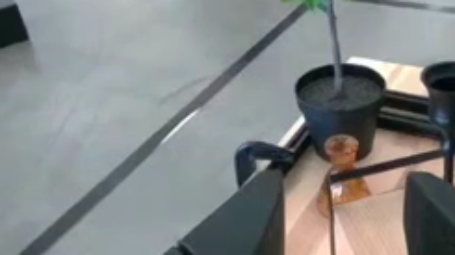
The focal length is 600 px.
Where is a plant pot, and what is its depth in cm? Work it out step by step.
Pixel: (350, 120)
Endpoints: (301, 111), (377, 111)
Size in the image = 377 - 301 = 76 px
Physical size ~ 9.8 cm
Depth = focal length * physical size / size in the image = 600 * 9.8 / 76 = 77.4 cm
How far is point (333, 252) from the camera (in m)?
0.65
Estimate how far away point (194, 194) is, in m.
2.11
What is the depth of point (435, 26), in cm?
305.2
